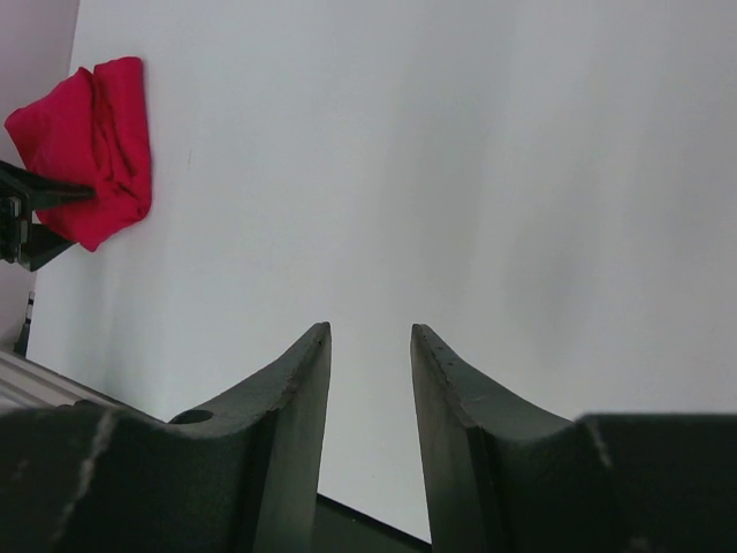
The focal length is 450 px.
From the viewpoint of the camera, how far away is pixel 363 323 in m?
0.44

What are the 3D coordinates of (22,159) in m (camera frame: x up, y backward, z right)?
(0.159, -0.590, -0.466)

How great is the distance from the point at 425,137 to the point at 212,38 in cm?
29.7

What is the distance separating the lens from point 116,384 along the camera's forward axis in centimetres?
57.4

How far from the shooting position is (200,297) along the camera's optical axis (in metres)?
0.52

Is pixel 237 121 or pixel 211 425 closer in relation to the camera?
pixel 211 425

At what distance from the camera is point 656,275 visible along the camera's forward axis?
1.132 feet

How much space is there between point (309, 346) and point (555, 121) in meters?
0.34

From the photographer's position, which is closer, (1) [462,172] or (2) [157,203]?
(1) [462,172]

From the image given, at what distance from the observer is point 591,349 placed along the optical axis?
1.190 feet

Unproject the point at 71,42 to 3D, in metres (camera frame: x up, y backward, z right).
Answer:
(0.344, -0.645, -0.437)

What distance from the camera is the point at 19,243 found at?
0.48 m

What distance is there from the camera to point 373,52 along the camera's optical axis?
1.442 feet

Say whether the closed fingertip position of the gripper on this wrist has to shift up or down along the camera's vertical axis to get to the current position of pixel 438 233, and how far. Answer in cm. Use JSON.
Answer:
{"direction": "up", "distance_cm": 5.9}

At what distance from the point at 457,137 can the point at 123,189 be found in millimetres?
406

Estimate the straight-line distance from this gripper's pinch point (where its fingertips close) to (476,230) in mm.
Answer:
273

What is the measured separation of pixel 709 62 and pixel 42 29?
797mm

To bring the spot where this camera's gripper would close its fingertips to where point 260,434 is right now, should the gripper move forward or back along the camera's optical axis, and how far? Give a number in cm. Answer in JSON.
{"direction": "back", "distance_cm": 8.6}

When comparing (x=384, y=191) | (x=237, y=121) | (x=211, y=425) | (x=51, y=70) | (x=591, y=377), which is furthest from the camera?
(x=51, y=70)

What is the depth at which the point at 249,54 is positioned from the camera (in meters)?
0.50

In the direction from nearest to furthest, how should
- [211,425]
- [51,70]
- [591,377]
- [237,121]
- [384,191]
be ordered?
[211,425] < [591,377] < [384,191] < [237,121] < [51,70]

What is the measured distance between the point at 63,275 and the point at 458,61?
584 mm

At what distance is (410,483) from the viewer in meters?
0.42

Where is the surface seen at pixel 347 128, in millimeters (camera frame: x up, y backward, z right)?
(151, -449, -27)

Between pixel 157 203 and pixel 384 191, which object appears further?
pixel 157 203

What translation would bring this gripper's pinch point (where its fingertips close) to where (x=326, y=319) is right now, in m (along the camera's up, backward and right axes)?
(-0.024, -0.308, -0.047)

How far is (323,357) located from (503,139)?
1.074 ft
